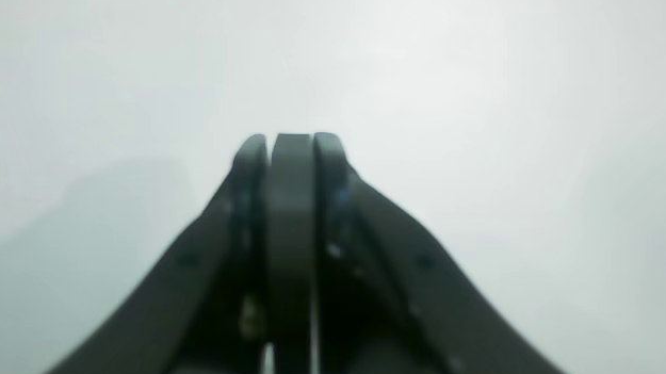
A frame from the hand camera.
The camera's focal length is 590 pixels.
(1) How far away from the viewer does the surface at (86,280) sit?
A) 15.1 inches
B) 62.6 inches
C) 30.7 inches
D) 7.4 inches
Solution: D)
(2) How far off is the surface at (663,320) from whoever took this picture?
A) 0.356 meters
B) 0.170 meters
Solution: B)
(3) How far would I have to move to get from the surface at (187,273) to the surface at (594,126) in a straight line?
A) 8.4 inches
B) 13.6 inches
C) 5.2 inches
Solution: C)
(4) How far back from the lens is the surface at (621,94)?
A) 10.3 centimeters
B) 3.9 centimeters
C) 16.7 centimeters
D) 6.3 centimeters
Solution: C)
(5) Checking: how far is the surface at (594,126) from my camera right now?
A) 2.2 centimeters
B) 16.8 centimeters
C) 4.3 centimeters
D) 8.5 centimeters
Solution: B)
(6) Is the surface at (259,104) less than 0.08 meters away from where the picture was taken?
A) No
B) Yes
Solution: A)
